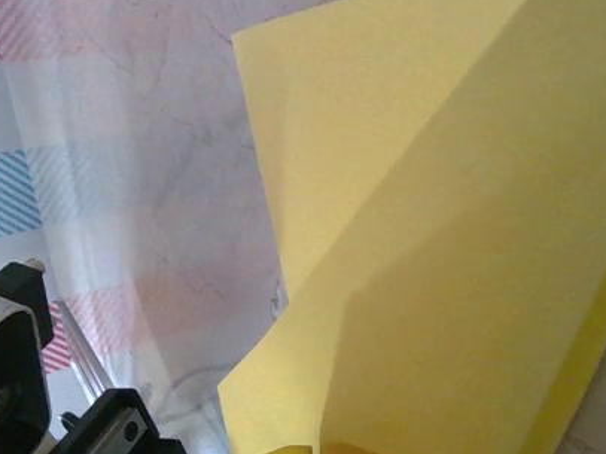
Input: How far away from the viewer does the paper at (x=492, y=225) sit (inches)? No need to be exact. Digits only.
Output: 3
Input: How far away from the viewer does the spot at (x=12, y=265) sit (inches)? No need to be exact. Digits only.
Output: 5
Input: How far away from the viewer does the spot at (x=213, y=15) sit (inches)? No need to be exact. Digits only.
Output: 5
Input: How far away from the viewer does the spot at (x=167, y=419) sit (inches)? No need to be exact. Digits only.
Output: 11
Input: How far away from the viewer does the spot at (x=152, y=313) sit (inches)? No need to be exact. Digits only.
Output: 10
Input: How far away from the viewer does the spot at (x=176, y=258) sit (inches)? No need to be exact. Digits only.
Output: 8
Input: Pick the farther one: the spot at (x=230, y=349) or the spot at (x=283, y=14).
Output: spot at (x=230, y=349)
